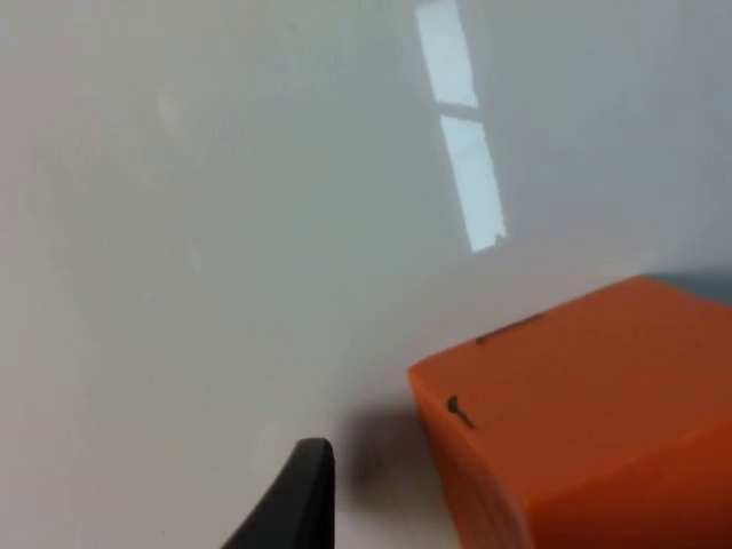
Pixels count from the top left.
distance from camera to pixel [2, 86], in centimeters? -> 11.5 centimeters
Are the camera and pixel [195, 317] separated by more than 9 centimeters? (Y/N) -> Y
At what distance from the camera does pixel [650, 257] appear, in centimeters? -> 15.0 centimeters
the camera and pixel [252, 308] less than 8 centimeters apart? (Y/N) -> N
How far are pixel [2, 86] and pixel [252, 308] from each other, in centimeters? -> 5.5 centimeters
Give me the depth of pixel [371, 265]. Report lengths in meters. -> 0.136 meters
